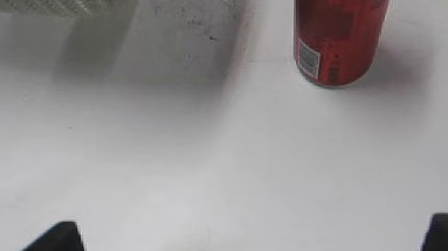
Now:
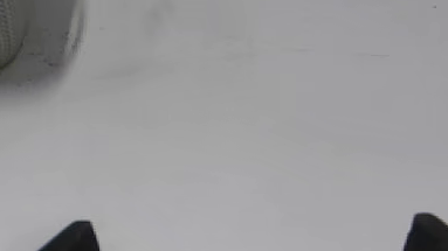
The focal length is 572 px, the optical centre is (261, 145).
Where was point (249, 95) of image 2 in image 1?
[413, 96]
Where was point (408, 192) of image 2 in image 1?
out of view
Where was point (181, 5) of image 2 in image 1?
out of view
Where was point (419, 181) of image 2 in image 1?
out of view
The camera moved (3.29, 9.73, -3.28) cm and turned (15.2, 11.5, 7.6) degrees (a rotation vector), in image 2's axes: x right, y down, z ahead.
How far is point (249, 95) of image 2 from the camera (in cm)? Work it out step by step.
Same point in image 1: (413, 96)
Lens distortion: small
With the camera's turn undone = (413, 96) rotated by (-15.2, -11.5, -7.6) degrees = (298, 236)
Shift in y = 236 - 95 = 141 px
Pixels from centre = 236 - 145 = 91 px
Depth = (focal length * move down - pixels from centre * move ahead) / shift = (572 * 9.73 - 91 * (-3.28)) / 141 = (5565.56 - (-298.48)) / 141 = 5864.04 / 141 = 41.6 cm
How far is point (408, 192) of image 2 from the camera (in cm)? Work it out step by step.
Same point in image 1: out of view, so can't triangulate
Depth ≈ 36.5 cm
